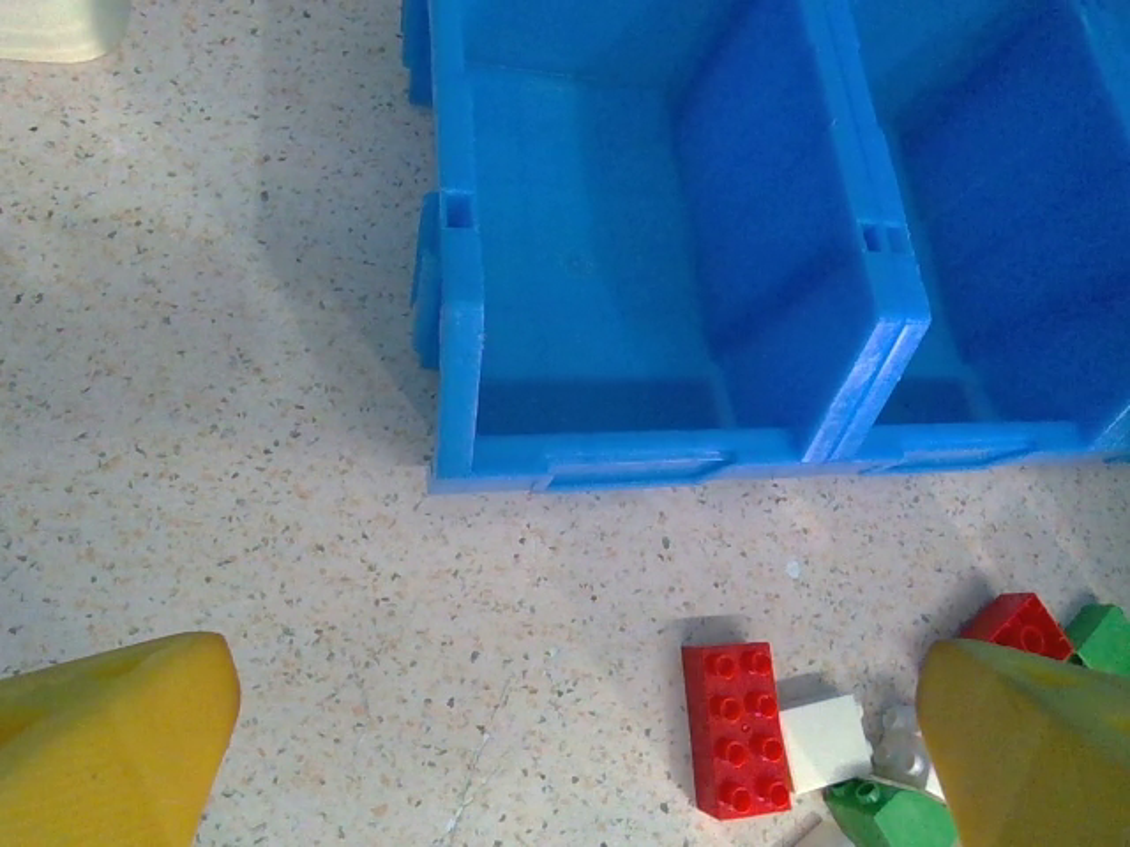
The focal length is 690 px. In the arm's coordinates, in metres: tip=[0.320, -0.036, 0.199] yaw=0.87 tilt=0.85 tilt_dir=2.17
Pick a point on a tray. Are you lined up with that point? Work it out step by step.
Tray: at (583, 463)
Where the gripper would land, going straight down: (435, 665)
Offset right in the picture: about 0.041 m
Offset up in the picture: about 0.069 m
Picture right, in the arm's axes = (cos(yaw), sin(yaw)) = (cos(0.87), sin(0.87)) = (0.645, 0.764)
Picture up, in the arm's axes = (-sin(yaw), cos(yaw)) = (-0.764, 0.645)
Move = offset right * picture right + offset up * picture up = 0.041 * (0.645, 0.764) + 0.069 * (-0.764, 0.645) = (-0.026, 0.076) m
Target = tip + move = (0.320, -0.036) + (-0.026, 0.076) = (0.294, 0.040) m
Distance to move = sqrt((-0.026)^2 + 0.076^2) = 0.080 m
Lined up (within 0.02 m)? 0.080 >= 0.02, so no
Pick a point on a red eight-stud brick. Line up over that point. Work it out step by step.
Red eight-stud brick: at (737, 727)
Where the gripper would land, going straight down: (435, 665)
Offset right in the picture: about 0.117 m
Offset up in the picture: about -0.022 m
Picture right, in the arm's axes = (cos(yaw), sin(yaw)) = (cos(0.87), sin(0.87)) = (0.645, 0.764)
Picture up, in the arm's axes = (-sin(yaw), cos(yaw)) = (-0.764, 0.645)
Move = offset right * picture right + offset up * picture up = 0.117 * (0.645, 0.764) + (-0.022) * (-0.764, 0.645) = (0.092, 0.075) m
Target = tip + move = (0.320, -0.036) + (0.092, 0.075) = (0.412, 0.039) m
Distance to move = sqrt(0.092^2 + 0.075^2) = 0.119 m
Lined up to begin with (within 0.02 m)? 0.119 >= 0.02, so no
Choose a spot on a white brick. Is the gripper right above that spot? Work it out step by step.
White brick: at (827, 742)
Where the gripper would land, going straight down: (435, 665)
Offset right in the picture: about 0.159 m
Offset up in the picture: about -0.029 m
Picture right, in the arm's axes = (cos(yaw), sin(yaw)) = (cos(0.87), sin(0.87)) = (0.645, 0.764)
Picture up, in the arm's axes = (-sin(yaw), cos(yaw)) = (-0.764, 0.645)
Move = offset right * picture right + offset up * picture up = 0.159 * (0.645, 0.764) + (-0.029) * (-0.764, 0.645) = (0.125, 0.103) m
Target = tip + move = (0.320, -0.036) + (0.125, 0.103) = (0.445, 0.067) m
Distance to move = sqrt(0.125^2 + 0.103^2) = 0.162 m
Lined up (within 0.02 m)? 0.162 >= 0.02, so no
